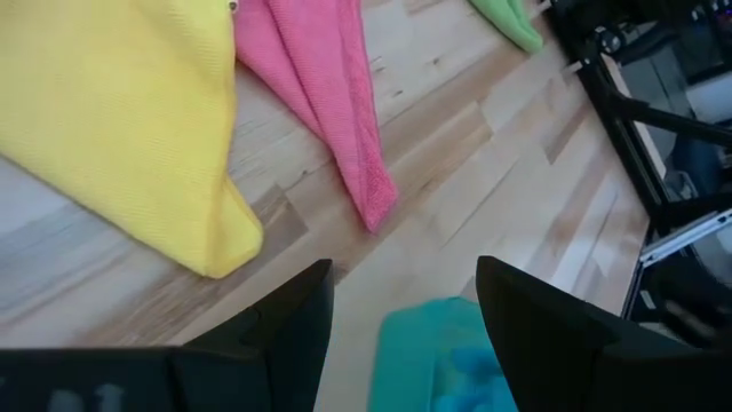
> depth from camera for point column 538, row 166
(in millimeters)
466
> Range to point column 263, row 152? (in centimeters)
25.7
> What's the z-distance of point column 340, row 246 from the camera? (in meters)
0.277
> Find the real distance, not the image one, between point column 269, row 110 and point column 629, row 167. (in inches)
25.0
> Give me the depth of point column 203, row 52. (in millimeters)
220
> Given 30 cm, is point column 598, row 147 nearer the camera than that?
no
